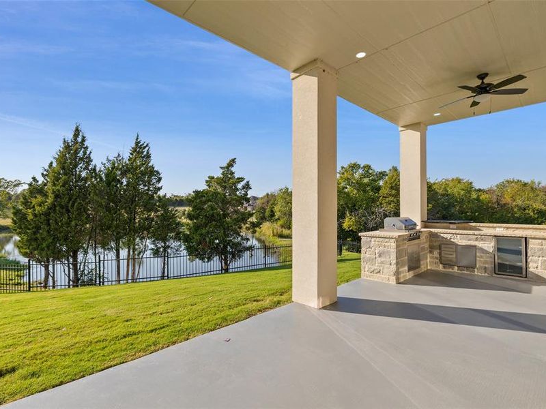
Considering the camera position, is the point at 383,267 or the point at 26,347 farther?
the point at 383,267

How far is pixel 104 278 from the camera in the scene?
1058 centimetres

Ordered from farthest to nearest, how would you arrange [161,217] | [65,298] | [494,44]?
[161,217], [65,298], [494,44]

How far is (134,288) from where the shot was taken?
5.17 metres

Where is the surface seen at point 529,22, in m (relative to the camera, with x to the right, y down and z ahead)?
(2.72, -1.94, 2.68)

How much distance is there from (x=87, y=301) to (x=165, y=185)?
398 inches

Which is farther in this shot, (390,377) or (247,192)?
(247,192)

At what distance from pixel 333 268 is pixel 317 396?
1.92m

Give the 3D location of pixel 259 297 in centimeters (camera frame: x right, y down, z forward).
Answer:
(-21, 140, 373)

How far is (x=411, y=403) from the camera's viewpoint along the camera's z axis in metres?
1.63

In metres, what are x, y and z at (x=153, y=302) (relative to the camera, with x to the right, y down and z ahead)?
(-1.77, 1.46, 3.67)

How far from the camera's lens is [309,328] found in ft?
8.99

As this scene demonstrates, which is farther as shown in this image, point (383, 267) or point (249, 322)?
point (383, 267)

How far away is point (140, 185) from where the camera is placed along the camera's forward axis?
41.2ft

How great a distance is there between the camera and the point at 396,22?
8.73 feet

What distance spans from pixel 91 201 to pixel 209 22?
11957 millimetres

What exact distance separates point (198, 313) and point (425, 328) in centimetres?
264

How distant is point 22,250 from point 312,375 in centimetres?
1387

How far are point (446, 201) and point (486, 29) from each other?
12319 mm

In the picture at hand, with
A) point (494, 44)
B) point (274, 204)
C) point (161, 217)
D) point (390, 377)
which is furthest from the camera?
point (274, 204)

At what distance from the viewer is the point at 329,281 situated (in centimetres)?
343

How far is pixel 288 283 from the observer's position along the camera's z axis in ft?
14.9

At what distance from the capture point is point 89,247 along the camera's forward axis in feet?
39.1
